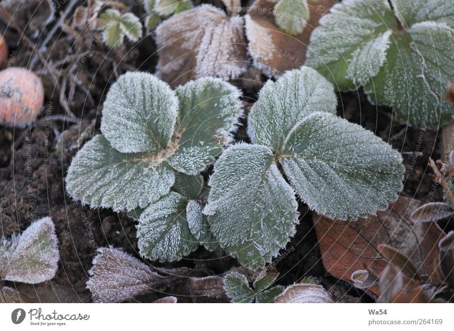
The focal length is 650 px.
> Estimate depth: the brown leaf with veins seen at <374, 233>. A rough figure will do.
12 inches.
